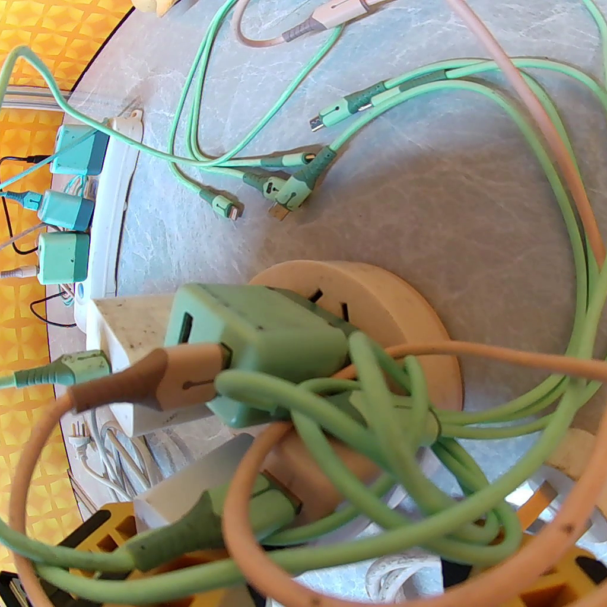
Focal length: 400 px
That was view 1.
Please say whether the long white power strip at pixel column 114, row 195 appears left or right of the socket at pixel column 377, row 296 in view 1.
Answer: left
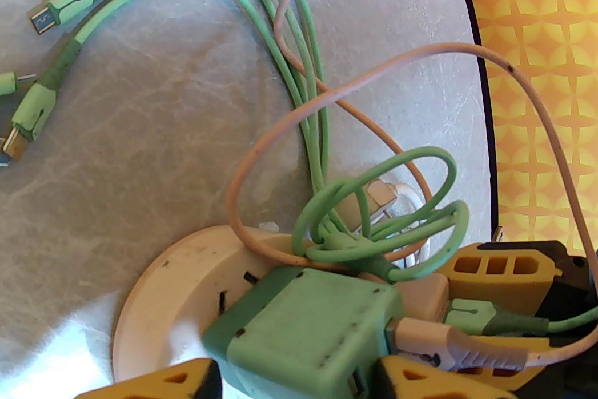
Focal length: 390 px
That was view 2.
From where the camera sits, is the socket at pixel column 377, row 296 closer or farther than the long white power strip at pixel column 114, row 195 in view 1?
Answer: closer
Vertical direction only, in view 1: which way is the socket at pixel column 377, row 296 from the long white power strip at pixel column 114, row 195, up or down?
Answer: down
